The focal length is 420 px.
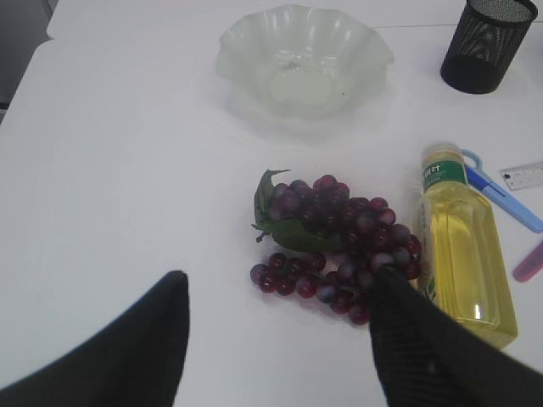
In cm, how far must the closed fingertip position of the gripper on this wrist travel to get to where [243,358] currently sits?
25.2

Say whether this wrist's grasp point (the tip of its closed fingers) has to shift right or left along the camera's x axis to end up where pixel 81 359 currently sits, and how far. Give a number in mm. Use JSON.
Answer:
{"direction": "left", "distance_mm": 36}

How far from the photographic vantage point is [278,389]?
331mm

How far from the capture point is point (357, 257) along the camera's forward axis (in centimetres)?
36.9

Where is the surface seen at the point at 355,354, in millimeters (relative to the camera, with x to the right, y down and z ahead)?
(70, 137, 349)

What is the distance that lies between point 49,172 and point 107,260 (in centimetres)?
14.6

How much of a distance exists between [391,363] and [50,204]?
1.436ft

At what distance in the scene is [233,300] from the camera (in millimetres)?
379

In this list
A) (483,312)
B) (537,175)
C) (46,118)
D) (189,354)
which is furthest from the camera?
(46,118)

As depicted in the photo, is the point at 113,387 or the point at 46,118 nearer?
the point at 113,387

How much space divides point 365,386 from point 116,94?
0.463 metres

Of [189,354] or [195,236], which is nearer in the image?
[189,354]

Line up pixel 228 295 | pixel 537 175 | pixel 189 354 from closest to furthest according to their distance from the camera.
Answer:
1. pixel 189 354
2. pixel 228 295
3. pixel 537 175

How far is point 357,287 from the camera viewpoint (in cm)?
35.6

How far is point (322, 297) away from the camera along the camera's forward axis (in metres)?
0.348

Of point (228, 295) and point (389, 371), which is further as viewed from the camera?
point (228, 295)

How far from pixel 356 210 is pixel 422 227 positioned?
62 millimetres

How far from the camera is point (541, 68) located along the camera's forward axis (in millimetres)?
601

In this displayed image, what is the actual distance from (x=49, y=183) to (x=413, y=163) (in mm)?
412

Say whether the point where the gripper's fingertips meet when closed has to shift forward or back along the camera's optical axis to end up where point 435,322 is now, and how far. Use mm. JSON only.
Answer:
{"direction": "back", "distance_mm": 32}

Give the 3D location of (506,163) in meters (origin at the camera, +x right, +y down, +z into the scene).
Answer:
(0.271, -0.031, 0.485)

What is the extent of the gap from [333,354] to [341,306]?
0.040 metres

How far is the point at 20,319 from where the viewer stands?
1.211ft

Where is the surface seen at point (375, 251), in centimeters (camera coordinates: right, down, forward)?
(8.7, 5.2, 35.2)

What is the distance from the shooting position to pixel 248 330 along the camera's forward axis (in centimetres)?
36.1

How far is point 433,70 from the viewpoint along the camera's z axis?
23.53 inches

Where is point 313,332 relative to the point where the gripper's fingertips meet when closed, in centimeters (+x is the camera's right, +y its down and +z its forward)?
(3.3, 9.1, 24.0)
